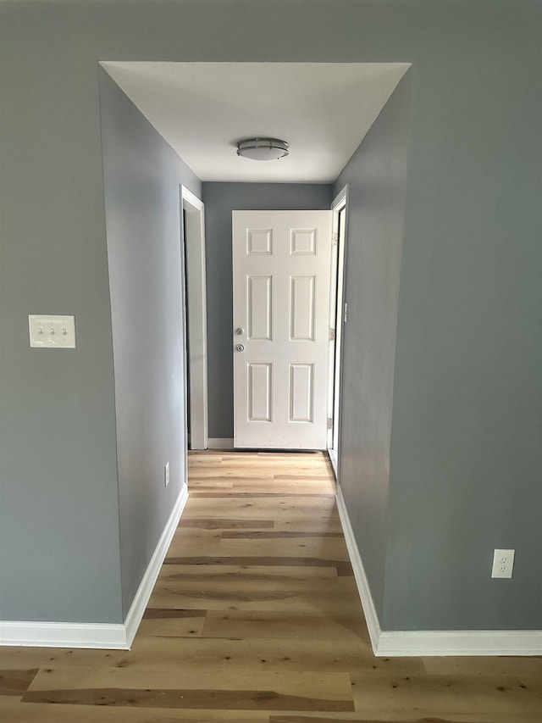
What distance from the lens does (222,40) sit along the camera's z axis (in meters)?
1.64

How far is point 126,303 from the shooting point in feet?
6.44

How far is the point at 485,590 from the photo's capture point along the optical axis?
193 cm

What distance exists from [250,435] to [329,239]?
5.55 ft

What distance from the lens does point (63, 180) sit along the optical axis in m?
1.73

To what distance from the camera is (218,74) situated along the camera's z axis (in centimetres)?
172

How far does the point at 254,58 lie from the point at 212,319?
2565 millimetres

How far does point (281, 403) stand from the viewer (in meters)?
4.02

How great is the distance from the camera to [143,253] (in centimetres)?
220

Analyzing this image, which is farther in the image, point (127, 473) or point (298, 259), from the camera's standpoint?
point (298, 259)

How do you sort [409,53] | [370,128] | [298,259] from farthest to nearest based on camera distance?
[298,259], [370,128], [409,53]

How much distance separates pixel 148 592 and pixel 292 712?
879 mm

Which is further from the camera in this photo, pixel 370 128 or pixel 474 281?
pixel 370 128

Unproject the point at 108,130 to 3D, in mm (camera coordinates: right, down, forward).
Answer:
(-579, -825, 1762)

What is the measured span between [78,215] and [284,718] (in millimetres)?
1860

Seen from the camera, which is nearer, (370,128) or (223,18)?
(223,18)

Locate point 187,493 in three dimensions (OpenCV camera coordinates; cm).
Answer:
(-56, 88, 330)

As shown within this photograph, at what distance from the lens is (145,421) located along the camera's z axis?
2.26 m

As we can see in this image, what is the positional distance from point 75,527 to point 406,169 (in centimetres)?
180

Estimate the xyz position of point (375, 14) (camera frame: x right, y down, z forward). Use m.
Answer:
(0.34, -1.13, 1.62)

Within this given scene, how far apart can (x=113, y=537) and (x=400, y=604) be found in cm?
115

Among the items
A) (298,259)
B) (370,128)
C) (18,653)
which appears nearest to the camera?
(18,653)

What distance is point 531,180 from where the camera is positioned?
167 cm
